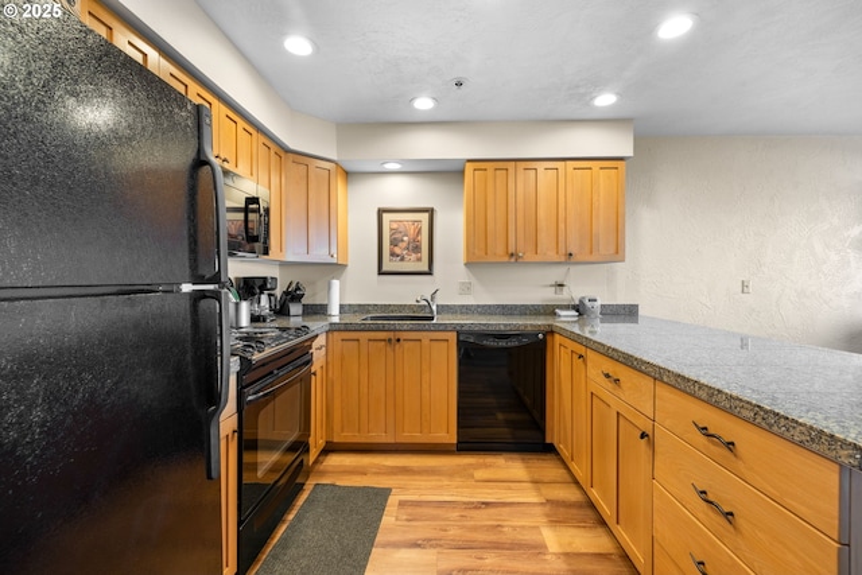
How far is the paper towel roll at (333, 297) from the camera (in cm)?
297.7
